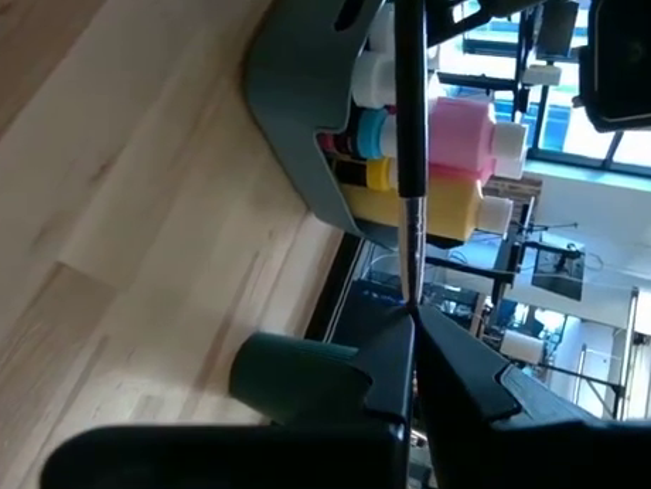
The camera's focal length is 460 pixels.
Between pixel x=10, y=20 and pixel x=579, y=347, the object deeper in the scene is pixel x=579, y=347.
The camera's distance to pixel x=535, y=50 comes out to 2.44 meters.
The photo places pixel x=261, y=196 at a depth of 0.33 meters.
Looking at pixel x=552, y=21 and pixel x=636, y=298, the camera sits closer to pixel x=552, y=21.
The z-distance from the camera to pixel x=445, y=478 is 0.08 meters.
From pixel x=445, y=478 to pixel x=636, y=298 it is 4.39 meters.
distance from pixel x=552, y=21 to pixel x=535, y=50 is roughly 0.17 meters
